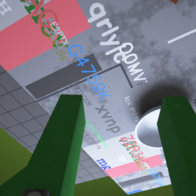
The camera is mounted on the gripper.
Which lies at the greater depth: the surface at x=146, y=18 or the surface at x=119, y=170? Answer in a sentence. When the surface at x=146, y=18 and the surface at x=119, y=170 are compared by camera distance, the farther is the surface at x=119, y=170.
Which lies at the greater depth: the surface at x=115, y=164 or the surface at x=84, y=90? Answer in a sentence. When the surface at x=115, y=164 and the surface at x=84, y=90 are compared by camera distance, the farther is the surface at x=115, y=164.
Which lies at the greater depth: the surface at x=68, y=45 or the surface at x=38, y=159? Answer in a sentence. When the surface at x=68, y=45 and the surface at x=38, y=159 are compared by camera distance, the farther is the surface at x=68, y=45.
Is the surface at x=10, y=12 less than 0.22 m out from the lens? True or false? true
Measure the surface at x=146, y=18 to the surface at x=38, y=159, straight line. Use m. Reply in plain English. Straight-line distance, the surface at x=146, y=18 to the surface at x=38, y=159: 0.169 m.
